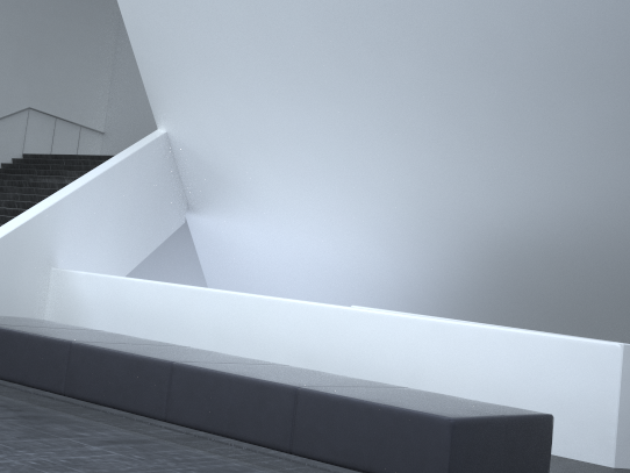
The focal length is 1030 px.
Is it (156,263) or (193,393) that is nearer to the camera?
(193,393)

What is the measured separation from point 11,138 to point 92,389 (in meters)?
16.4

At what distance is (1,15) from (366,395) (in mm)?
18095

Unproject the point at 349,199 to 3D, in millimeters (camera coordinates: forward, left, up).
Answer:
(15770, -514, 570)

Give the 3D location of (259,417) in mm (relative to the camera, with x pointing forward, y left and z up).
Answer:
(7108, 381, -1228)

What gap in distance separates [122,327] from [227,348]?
5.95ft

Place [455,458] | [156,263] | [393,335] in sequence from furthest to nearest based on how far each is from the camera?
[156,263], [393,335], [455,458]

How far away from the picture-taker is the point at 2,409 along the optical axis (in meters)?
8.00

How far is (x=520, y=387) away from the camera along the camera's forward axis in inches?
397

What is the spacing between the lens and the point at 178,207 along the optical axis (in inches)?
756

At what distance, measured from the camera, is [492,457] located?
6.74 meters

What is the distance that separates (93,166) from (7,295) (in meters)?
8.24

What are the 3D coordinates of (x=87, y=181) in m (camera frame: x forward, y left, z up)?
(15.17, 3.39, 0.81)

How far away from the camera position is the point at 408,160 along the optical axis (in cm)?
1405

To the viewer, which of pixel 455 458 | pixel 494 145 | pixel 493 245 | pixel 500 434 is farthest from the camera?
pixel 493 245

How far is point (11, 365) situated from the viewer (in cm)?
870

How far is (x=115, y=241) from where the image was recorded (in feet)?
54.0

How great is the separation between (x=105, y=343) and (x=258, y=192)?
9167 millimetres

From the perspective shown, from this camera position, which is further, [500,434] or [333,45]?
[333,45]

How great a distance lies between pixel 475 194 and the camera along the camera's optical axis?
13.6 metres

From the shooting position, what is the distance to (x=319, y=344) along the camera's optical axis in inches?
453

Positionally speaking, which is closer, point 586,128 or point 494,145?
point 586,128

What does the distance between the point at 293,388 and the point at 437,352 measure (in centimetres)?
391
